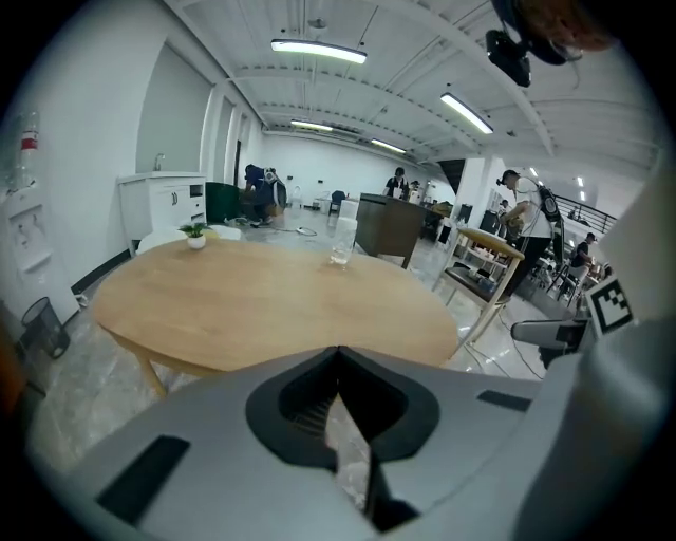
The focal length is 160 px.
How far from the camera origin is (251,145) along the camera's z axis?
3491 millimetres

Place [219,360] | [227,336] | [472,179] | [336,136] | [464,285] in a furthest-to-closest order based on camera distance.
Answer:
[336,136]
[472,179]
[464,285]
[227,336]
[219,360]

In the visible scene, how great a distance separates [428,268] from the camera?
6.748 feet

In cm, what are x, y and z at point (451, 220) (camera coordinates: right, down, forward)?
(274.5, -117.3, 324.3)

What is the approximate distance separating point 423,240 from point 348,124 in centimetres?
385.0

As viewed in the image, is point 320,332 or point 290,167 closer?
point 320,332

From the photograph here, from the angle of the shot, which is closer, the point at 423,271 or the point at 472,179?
the point at 423,271

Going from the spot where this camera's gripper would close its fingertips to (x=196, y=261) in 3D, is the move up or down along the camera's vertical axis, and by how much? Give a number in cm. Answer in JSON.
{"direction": "up", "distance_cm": 7.5}

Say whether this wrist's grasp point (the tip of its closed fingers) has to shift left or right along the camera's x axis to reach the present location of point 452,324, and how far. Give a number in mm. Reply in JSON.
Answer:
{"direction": "right", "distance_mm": 275}

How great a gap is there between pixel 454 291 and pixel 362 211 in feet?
4.41

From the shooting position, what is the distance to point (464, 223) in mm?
3165

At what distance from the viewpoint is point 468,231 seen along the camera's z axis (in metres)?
0.65

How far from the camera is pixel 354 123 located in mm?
3339

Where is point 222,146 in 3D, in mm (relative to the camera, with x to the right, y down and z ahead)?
(-2464, -2637, 2435)

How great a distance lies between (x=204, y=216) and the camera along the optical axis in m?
1.71

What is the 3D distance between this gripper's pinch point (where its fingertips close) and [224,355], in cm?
19.4

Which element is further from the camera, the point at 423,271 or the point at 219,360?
the point at 423,271

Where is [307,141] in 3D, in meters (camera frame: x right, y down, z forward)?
(-0.910, -3.972, 4.087)

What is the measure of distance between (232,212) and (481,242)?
303.4cm

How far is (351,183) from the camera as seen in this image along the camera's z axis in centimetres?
470.3

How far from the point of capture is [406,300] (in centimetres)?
39.7

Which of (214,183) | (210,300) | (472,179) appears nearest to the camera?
(210,300)

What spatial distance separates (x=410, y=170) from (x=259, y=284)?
239.14 inches

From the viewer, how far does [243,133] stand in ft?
10.13

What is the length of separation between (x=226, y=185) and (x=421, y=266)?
3094 mm

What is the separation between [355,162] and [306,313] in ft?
17.92

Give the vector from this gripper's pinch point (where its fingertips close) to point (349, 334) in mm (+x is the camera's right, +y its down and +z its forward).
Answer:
(13, 62, 157)
